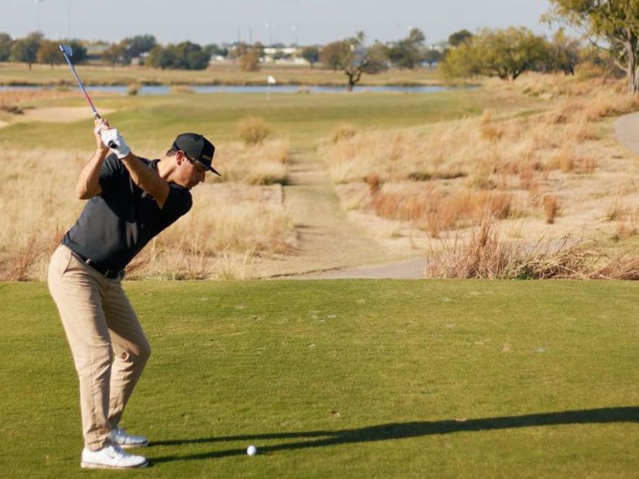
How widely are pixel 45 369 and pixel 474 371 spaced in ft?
10.9

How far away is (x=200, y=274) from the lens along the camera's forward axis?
49.7 feet

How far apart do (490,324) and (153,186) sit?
498 centimetres

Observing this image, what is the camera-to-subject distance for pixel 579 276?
43.8ft

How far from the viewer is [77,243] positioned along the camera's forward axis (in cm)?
591

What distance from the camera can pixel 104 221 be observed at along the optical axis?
5864 millimetres

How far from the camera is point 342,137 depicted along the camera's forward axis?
41181 mm

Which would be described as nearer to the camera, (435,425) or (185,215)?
(435,425)

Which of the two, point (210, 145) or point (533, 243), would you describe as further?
point (533, 243)

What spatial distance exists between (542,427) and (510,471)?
853mm

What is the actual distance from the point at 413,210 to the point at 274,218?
138 inches

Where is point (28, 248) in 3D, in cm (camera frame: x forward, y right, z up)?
(1475, -414, -13)

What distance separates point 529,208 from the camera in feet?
77.9

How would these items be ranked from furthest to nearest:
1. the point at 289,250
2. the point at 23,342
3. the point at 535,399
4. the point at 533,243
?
the point at 289,250 → the point at 533,243 → the point at 23,342 → the point at 535,399

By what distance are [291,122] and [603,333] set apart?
150ft

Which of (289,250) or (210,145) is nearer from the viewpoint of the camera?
(210,145)

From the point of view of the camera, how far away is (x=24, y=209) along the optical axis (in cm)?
2255

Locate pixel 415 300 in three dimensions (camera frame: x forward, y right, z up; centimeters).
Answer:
(1101, 100, -63)

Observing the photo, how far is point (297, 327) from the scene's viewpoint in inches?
381

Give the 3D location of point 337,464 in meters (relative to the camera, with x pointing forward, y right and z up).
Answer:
(6.18, 0.11, -1.32)

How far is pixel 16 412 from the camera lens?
6.96 m

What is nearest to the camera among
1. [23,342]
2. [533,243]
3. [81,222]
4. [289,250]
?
[81,222]

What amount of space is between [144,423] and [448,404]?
2118 mm
